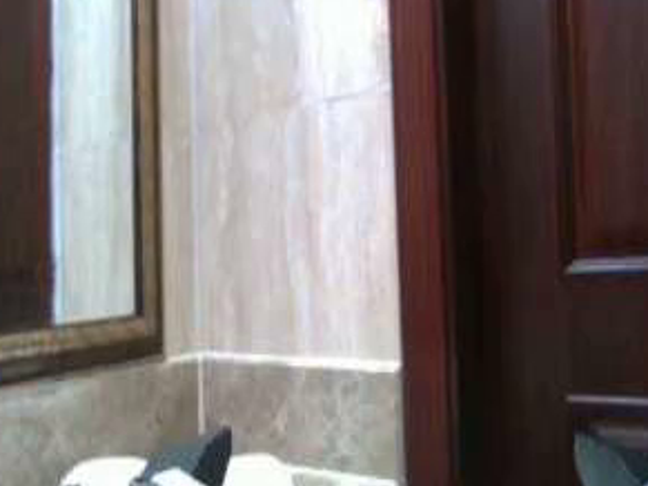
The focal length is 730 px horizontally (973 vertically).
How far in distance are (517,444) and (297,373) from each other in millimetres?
314

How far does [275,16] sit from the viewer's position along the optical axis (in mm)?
1099

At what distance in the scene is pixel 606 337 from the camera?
3.001ft

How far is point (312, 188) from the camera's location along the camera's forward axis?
3.476ft

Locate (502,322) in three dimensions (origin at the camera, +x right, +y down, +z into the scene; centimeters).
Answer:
(24.5, 8.0, 99.0)

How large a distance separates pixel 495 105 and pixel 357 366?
329 mm

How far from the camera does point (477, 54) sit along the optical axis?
1.005 metres

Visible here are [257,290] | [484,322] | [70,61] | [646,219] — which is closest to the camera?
[646,219]

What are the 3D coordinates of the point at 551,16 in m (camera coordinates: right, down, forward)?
(0.305, -0.228, 0.955)

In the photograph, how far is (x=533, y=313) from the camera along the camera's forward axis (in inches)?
38.08

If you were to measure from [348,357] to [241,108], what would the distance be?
1.112 ft

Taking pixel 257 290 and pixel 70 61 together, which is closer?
pixel 257 290

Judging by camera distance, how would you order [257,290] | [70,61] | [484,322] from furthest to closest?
[70,61]
[257,290]
[484,322]

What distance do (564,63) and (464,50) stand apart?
0.134 meters

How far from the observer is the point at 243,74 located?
3.711 ft

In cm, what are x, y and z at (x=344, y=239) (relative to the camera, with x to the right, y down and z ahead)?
(3.0, -0.4, 102.9)

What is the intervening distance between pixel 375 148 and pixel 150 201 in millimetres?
332

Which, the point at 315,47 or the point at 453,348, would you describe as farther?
the point at 315,47

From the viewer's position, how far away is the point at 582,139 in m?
0.934

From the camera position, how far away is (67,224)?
4.332ft

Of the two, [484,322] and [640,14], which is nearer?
[640,14]

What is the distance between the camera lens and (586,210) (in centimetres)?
93.1

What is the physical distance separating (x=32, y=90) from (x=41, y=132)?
0.070 metres
